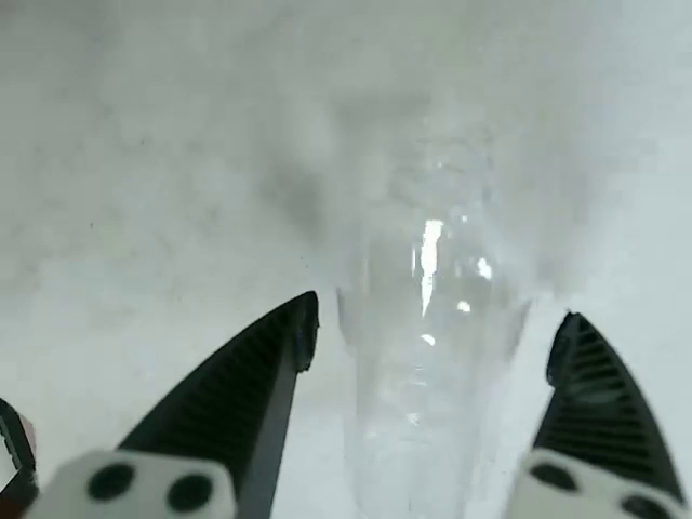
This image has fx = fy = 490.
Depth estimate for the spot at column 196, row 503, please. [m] 0.072 metres
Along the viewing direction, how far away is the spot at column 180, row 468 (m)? 0.076 metres
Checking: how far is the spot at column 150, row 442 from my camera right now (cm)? 8.4 centimetres
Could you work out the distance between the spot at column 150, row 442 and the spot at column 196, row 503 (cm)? 1.8 centimetres
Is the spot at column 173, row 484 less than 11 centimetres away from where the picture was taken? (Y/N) Y
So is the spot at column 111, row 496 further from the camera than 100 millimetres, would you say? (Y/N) N
